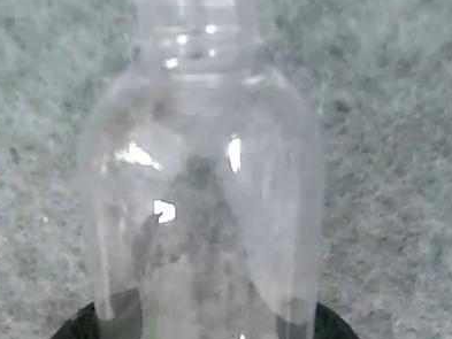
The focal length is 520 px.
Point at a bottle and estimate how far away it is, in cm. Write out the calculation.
Position in the image: (201, 152)
Opposite edges: (85, 226), (320, 226)
Size in the image = 320 - 85 = 235 px
Actual size: about 5.1 cm
Distance = focal length * actual size / size in the image = 520 * 5.1 / 235 = 11.3 cm
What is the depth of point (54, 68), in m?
0.10
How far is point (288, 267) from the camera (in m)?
0.12
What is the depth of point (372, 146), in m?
0.11
